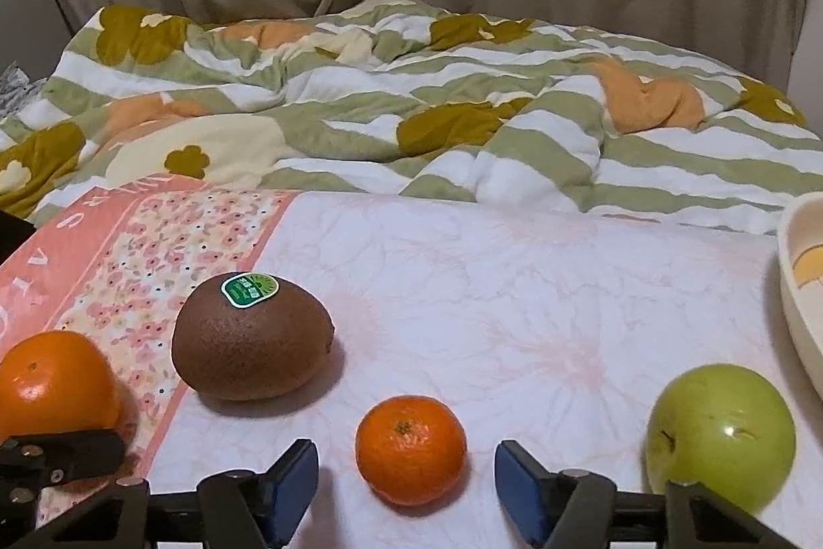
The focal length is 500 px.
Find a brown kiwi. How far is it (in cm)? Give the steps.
Position in the image: (251, 347)
Endpoints: (252, 272), (252, 403)
Apparent span = 403 - 272 = 131 px
True span: about 4.9 cm
Distance = focal length * true span / apparent span = 500 * 4.9 / 131 = 18.7 cm
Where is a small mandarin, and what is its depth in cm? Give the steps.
Position in the image: (411, 449)
Endpoints: (354, 452), (467, 452)
Apparent span = 467 - 354 = 113 px
True span: about 3.6 cm
Distance = focal length * true span / apparent span = 500 * 3.6 / 113 = 15.9 cm
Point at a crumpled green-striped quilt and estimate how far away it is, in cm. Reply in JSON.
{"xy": [397, 95], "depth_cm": 70.3}
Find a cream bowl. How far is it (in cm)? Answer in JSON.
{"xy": [809, 334], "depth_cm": 15.2}
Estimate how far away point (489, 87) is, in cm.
72.4
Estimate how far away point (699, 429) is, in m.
0.127
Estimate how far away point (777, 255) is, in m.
0.225
